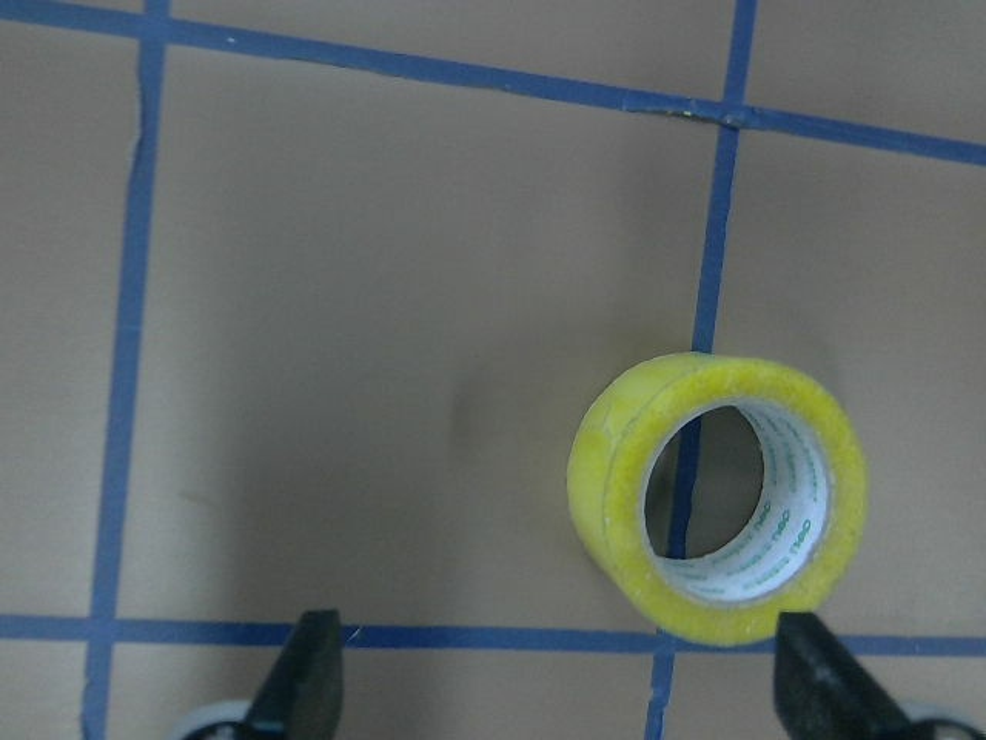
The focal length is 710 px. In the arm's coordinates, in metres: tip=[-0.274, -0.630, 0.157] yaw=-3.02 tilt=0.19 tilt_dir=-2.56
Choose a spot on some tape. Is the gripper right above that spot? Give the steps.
Tape: pixel (724, 597)
Where the gripper would land: (469, 496)
Error right in the image ≈ 0.095 m
Error up in the image ≈ -0.037 m
Image right, in the arm's axes = (cos(yaw), sin(yaw)) = (cos(-3.02), sin(-3.02)) = (-0.993, -0.121)
Image up, in the arm's axes = (-sin(yaw), cos(yaw)) = (0.121, -0.993)
Move = error right * image right + error up * image up = 0.095 * (-0.993, -0.121) + (-0.037) * (0.121, -0.993) = (-0.099, 0.025) m
New position = tip + move = (-0.274, -0.630) + (-0.099, 0.025) = (-0.373, -0.605) m
Distance to move = sqrt((-0.099)^2 + 0.025^2) = 0.102 m
Lined up (within 0.02 m)? 0.102 >= 0.02, so no
